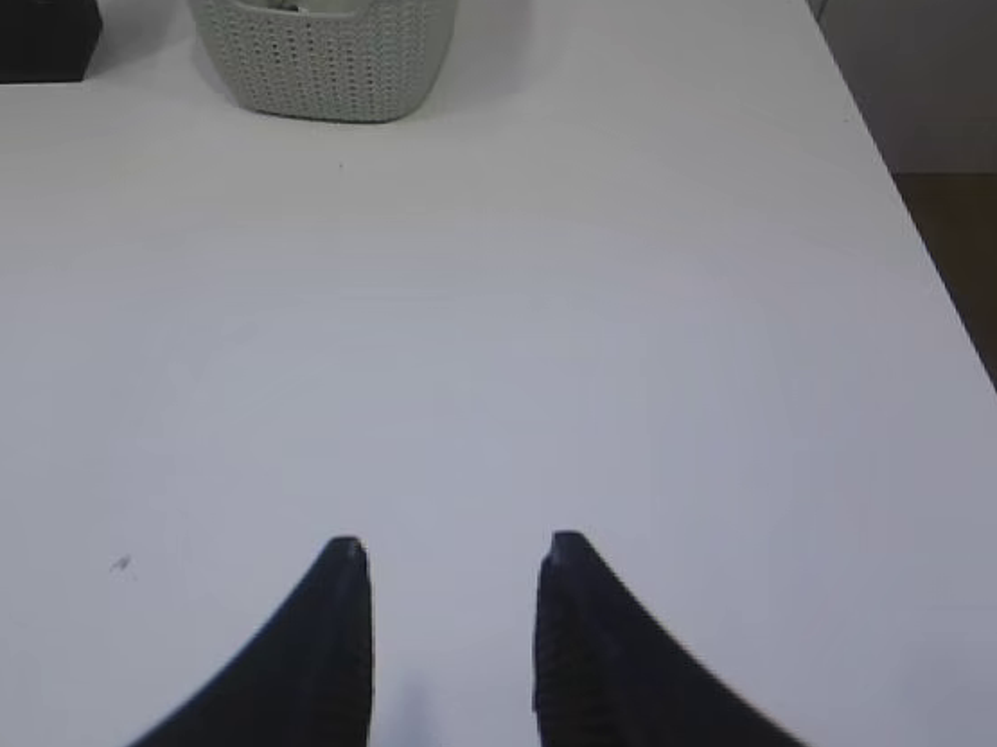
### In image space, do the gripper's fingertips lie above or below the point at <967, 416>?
In the camera image, the gripper's fingertips are below the point at <967, 416>.

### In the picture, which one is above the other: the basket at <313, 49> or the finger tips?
The basket at <313, 49> appears above the finger tips in the picture.

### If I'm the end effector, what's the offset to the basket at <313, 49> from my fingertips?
It's 6.6 cm left, 3.4 cm up and 42.0 cm forward.

